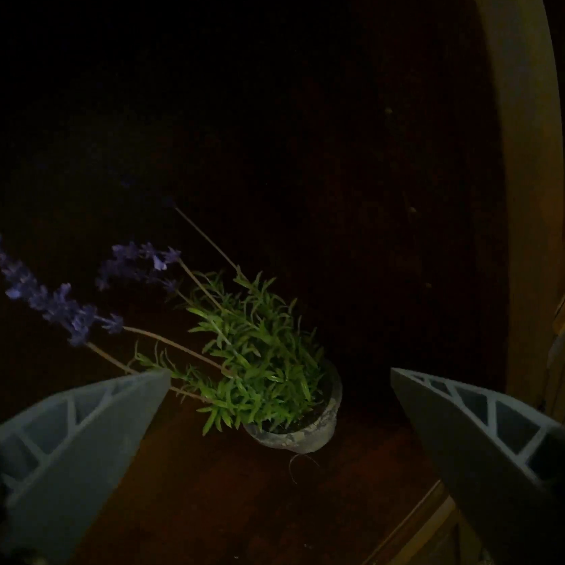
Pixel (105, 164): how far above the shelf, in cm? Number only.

28

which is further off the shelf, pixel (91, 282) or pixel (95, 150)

pixel (95, 150)

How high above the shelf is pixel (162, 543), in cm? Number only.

0

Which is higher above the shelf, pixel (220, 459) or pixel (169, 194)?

pixel (169, 194)

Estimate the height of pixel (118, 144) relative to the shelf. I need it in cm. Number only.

29

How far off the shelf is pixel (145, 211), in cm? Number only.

22

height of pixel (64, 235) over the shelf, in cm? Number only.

24

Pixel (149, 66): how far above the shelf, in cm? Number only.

34

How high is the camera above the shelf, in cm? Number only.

30

